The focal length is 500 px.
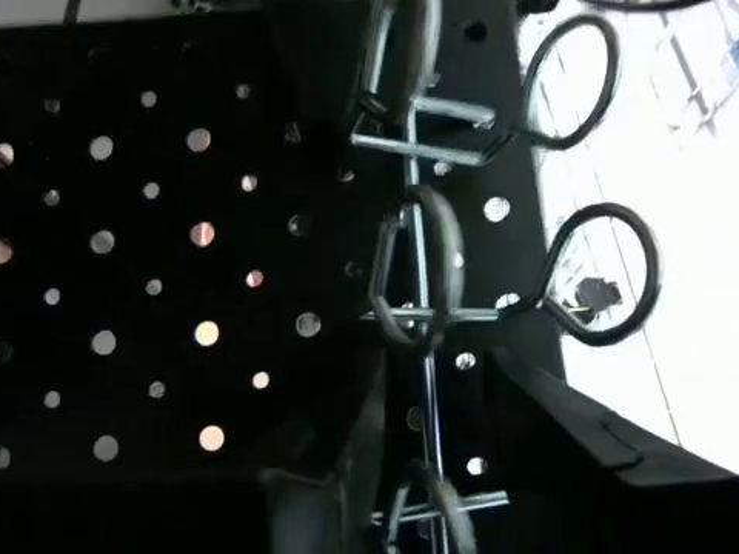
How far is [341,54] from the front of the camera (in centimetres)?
12.2

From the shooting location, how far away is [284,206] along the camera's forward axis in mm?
121

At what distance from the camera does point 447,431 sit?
0.352 ft

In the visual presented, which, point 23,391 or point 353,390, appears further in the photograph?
point 23,391

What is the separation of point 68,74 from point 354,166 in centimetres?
8.1

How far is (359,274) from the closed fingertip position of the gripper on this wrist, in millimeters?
27

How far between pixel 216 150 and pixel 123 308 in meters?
0.045

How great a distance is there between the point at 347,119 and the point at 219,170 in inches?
1.32

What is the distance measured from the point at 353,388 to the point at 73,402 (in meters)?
0.079

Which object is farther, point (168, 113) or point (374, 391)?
point (168, 113)

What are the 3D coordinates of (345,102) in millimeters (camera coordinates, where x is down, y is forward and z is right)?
(-42, 120, -6)

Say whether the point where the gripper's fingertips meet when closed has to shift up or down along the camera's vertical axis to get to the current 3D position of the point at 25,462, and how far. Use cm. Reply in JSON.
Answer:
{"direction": "down", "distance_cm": 2.4}

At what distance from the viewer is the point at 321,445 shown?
0.203 feet

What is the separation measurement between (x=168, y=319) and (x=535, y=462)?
0.088 metres

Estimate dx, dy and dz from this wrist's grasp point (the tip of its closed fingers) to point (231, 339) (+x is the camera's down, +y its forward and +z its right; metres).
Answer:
(-0.004, 0.009, -0.047)

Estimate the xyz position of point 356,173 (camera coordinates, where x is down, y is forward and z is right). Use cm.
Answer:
(-2.5, 12.1, -0.3)

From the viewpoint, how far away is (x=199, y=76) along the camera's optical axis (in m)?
0.125

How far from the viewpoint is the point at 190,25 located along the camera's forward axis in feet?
0.410

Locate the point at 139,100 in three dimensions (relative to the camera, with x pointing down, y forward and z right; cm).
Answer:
(-4.5, 12.7, -5.9)

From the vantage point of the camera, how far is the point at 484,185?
0.121 metres

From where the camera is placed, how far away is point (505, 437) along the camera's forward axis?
0.291 ft

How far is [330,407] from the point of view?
7.3 centimetres

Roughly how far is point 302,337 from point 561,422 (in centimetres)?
6.4
